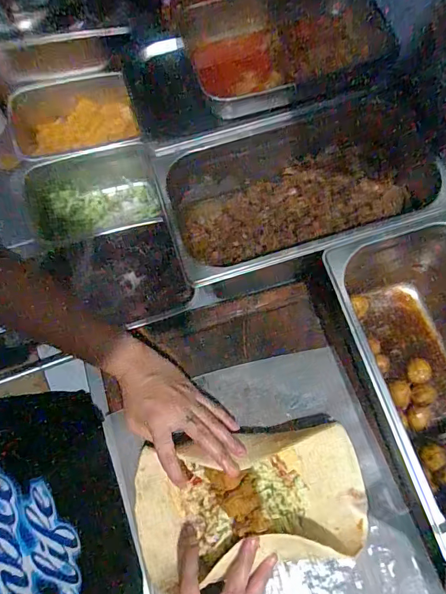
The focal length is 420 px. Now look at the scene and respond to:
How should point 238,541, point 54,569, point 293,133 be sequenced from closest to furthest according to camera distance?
point 54,569, point 238,541, point 293,133

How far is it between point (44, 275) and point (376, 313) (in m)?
0.43

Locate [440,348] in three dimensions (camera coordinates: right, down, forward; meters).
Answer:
(0.287, 0.069, 0.546)

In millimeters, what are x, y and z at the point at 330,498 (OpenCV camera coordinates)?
(122, 230, 460)

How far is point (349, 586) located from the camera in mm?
424

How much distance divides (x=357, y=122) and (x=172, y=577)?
56.3cm

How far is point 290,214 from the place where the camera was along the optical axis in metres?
0.56

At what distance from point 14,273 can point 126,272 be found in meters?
0.13

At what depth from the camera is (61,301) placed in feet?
1.69

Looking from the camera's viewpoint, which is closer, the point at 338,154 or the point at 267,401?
the point at 267,401

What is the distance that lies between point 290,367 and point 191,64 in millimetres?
433

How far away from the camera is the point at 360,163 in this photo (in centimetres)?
54.5

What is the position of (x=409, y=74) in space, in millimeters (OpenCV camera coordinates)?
(207, -246, 480)

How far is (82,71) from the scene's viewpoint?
0.61 m

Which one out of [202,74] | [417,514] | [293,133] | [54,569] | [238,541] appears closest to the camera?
[54,569]

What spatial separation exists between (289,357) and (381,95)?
1.076 ft

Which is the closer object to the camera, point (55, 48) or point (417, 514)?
point (417, 514)

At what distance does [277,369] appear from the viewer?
0.52m

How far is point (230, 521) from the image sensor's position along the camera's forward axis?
41.5cm

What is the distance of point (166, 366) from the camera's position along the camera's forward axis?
46.6 cm

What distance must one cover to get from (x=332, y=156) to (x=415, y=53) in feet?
0.44

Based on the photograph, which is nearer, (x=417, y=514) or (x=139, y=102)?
(x=417, y=514)

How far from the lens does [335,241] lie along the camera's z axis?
46.0 centimetres
